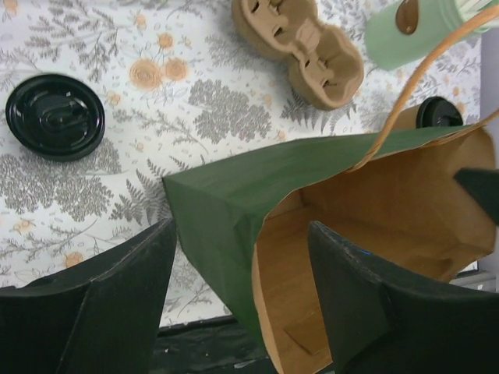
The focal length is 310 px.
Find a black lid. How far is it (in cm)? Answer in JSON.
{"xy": [54, 113], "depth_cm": 32.9}
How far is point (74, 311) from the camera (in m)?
0.06
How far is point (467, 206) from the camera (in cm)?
26.0
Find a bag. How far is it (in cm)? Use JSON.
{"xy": [383, 188], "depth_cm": 32.1}
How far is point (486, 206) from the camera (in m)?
0.25
